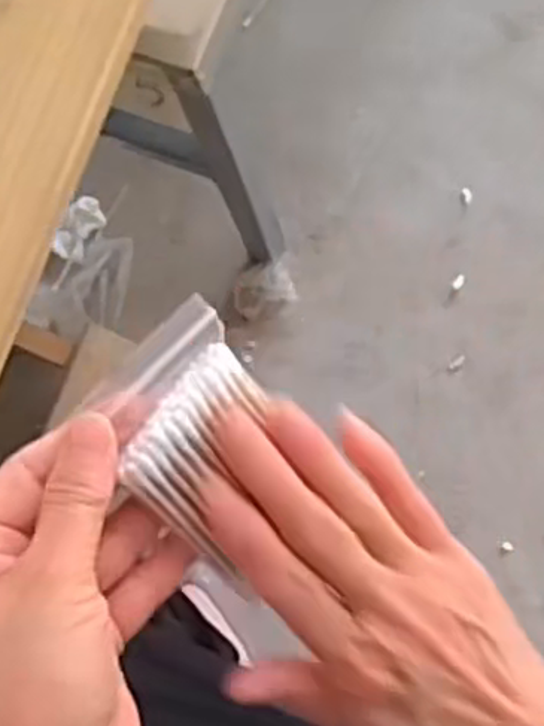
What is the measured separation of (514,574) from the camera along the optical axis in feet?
3.009

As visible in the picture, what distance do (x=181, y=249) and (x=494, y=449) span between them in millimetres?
379

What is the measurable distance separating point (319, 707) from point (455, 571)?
0.068m

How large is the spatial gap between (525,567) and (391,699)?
24.71 inches

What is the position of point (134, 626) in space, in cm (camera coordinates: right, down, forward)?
(-4.6, 8.8, 32.9)

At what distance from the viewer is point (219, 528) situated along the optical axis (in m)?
0.333

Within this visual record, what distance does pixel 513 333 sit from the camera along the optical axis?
978mm

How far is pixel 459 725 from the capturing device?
1.095 ft

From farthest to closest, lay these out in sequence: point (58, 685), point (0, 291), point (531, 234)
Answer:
point (531, 234)
point (0, 291)
point (58, 685)

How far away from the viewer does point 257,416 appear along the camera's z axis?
33.5 cm

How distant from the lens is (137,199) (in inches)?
42.50

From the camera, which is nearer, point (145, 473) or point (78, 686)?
point (78, 686)

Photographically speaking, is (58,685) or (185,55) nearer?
(58,685)

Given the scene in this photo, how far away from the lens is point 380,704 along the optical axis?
1.085 ft

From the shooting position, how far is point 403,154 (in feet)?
3.331

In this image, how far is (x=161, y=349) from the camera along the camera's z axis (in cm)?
33.2

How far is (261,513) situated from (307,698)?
6.7 cm

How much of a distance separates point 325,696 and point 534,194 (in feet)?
2.506

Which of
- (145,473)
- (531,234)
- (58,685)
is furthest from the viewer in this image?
(531,234)

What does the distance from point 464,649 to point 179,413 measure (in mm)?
128

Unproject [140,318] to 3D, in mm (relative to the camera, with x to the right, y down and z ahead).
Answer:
(-131, -43, 1017)

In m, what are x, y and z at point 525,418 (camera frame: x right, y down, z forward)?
(0.247, 0.054, 0.956)
